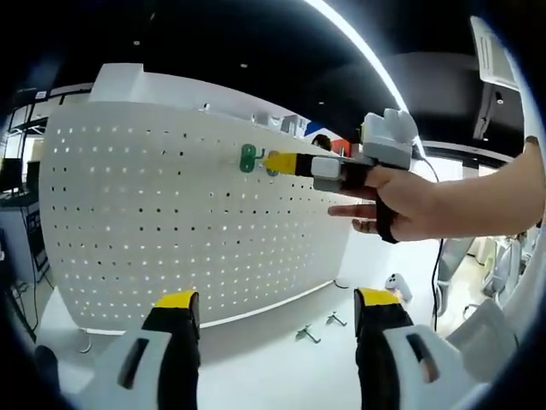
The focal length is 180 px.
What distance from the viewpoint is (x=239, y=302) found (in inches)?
12.61

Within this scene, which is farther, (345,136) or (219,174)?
(345,136)

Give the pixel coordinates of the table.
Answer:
(281,376)

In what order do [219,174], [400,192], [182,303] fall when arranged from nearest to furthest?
[182,303]
[400,192]
[219,174]

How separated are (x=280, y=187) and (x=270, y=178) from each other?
0.089 ft

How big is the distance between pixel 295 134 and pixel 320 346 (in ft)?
9.609

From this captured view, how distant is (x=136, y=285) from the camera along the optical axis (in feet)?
0.639

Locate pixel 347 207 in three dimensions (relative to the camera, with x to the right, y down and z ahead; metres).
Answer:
(0.101, -0.002, 0.238)

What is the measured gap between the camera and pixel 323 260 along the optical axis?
0.467 metres

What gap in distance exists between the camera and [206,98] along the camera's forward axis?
2.250 meters

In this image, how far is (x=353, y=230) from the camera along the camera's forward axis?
1.312 metres

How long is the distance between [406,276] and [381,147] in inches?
26.60

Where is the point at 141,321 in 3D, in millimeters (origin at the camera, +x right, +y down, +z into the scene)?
(-231, 194, 199)

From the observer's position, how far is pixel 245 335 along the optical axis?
28.1cm

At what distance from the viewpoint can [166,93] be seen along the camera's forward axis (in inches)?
73.78

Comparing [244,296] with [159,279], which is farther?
[244,296]

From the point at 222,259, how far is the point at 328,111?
3704 mm

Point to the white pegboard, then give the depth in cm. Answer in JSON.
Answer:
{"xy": [153, 222], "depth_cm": 20.5}

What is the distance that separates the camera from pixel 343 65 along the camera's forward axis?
1.856 m
